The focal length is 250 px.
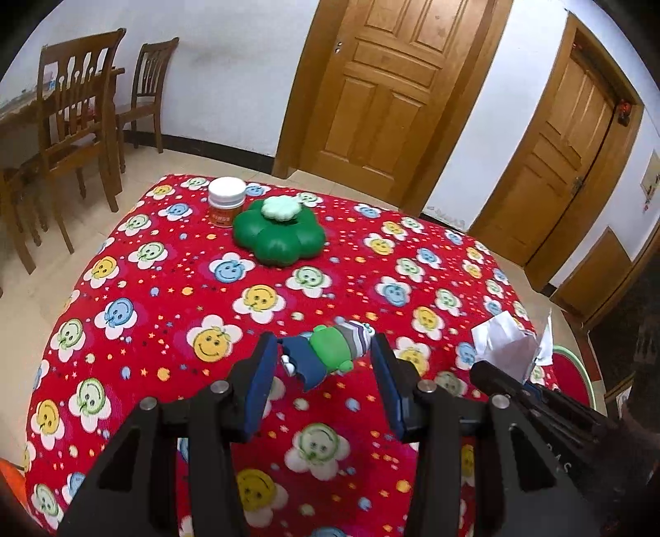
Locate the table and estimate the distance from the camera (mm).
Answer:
(165, 289), 179 mm

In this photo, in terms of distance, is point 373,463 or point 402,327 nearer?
point 373,463

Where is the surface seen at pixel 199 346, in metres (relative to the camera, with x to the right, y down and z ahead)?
(-0.090, 0.051, 0.158)

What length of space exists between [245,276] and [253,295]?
2.2 cm

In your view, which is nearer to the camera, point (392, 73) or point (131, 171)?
point (392, 73)

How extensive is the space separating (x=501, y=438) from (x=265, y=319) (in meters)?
0.173

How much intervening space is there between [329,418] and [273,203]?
19.7 centimetres

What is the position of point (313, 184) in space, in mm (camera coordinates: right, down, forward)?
(-92, -583, 1605)

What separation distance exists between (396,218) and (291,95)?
4.157 ft

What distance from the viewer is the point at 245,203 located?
0.947ft

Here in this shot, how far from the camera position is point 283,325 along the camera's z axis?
19.3 cm

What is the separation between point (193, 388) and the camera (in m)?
0.136

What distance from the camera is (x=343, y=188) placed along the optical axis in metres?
1.675

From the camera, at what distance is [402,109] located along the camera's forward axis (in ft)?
4.184

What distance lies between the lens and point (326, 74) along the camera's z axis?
1221mm

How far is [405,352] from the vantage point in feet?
0.667

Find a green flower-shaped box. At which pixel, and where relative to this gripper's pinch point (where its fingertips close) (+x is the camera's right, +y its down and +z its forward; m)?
[279,240], offset (-0.044, -0.065, 0.099)

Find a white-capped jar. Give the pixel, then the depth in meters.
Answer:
[225, 203], 0.234 meters

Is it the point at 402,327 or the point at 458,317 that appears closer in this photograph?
the point at 402,327

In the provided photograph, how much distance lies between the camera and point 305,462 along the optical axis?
0.124 meters
